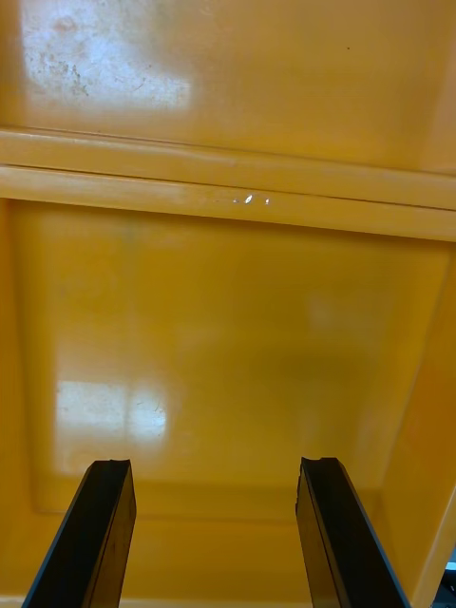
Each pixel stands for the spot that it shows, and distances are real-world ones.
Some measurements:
est. distance point x=140, y=432 to point x=72, y=202	19.4cm
closer to camera (point x=352, y=48 vs point x=313, y=214)	Point x=313, y=214
lens-to-point x=426, y=508 distance	26.8cm
depth order point x=76, y=156 vs point x=30, y=28 - farther	Point x=30, y=28
farther one between point x=140, y=432 and point x=72, y=202	Point x=140, y=432
3D dist point x=352, y=48 to point x=76, y=156	17.2cm
